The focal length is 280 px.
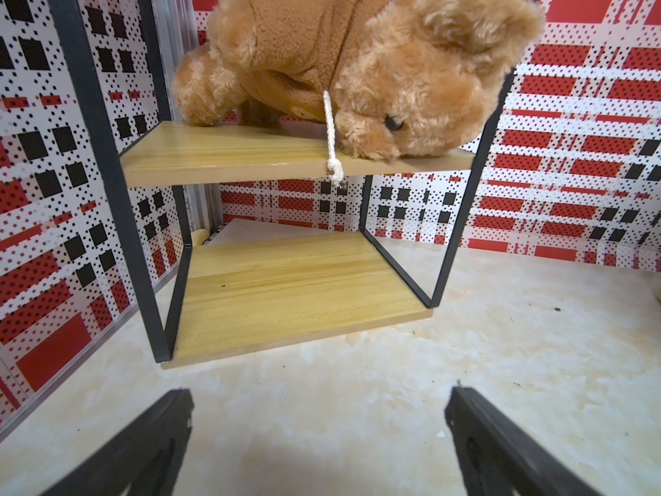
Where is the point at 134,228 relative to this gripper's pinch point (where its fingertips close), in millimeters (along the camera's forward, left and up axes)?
(83, 126, 61)

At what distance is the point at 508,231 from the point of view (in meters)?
0.52

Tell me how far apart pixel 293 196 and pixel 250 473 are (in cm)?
39.7

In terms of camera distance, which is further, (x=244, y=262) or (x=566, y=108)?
(x=566, y=108)

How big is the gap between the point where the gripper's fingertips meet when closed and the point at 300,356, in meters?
0.19

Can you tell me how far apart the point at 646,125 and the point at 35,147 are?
2.439 feet

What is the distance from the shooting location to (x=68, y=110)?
26.9 cm

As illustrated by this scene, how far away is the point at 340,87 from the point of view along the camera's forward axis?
0.665ft

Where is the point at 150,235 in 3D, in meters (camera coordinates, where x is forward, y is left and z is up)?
(0.408, 0.271, 0.018)

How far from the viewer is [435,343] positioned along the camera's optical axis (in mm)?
304

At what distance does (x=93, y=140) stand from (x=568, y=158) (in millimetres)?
586

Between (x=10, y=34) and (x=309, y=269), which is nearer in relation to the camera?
(x=10, y=34)

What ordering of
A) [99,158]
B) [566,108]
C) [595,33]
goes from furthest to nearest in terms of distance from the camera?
[566,108] → [595,33] → [99,158]

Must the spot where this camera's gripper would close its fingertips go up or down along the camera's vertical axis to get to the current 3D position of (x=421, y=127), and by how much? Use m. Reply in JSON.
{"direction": "up", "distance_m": 0.126}

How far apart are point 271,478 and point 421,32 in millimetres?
284

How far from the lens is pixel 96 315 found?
33.1 centimetres

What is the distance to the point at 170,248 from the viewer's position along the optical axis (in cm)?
45.7

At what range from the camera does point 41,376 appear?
0.897 feet

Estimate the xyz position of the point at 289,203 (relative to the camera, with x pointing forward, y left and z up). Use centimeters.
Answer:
(51.9, 7.8, 7.7)

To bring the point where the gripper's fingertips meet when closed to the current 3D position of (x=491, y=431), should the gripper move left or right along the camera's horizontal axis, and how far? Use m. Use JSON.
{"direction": "right", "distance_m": 0.046}

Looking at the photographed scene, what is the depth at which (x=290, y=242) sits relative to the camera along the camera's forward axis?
1.438 feet

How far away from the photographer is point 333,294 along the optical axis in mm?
340

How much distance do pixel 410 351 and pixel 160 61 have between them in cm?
41.2

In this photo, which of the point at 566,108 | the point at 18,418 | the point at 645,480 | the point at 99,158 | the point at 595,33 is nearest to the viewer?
the point at 99,158

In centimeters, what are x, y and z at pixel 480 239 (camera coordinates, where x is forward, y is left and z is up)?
(52.5, -27.5, 1.6)

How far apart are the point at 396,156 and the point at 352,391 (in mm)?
191
